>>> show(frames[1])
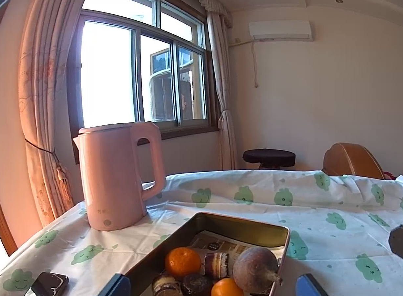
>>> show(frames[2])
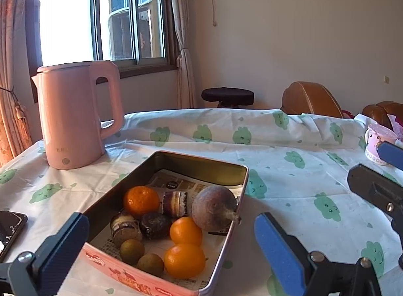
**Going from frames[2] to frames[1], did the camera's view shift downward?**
no

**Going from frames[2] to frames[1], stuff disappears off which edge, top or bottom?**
bottom

